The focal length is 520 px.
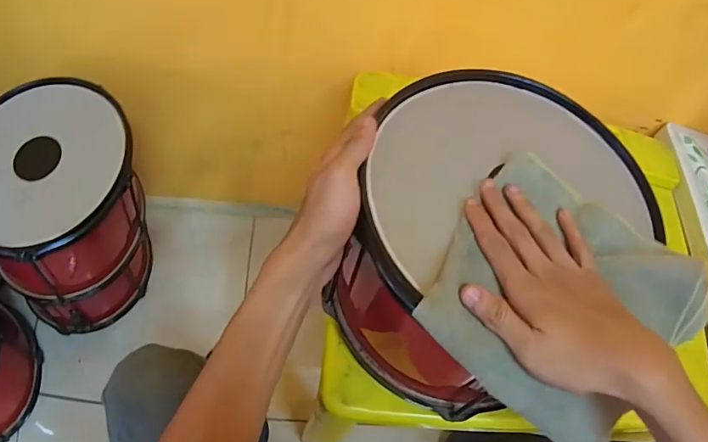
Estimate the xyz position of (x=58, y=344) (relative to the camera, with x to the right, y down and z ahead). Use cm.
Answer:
(-53.0, 20.4, 80.5)

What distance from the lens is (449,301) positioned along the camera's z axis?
31.7 centimetres

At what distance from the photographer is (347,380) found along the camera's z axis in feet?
1.556

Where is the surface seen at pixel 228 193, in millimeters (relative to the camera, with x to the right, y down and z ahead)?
(-236, -54, 967)

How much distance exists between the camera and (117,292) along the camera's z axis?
0.822m

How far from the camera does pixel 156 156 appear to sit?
0.885m

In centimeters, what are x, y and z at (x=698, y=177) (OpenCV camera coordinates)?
(51.7, -8.0, 66.8)

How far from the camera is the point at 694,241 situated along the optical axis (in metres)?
0.633

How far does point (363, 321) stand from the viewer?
0.483 metres

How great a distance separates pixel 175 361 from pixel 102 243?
420 millimetres

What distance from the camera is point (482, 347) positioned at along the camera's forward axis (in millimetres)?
312

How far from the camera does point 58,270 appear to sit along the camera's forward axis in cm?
67.9

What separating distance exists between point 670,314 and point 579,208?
0.109 meters

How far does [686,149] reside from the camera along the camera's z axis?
2.280ft
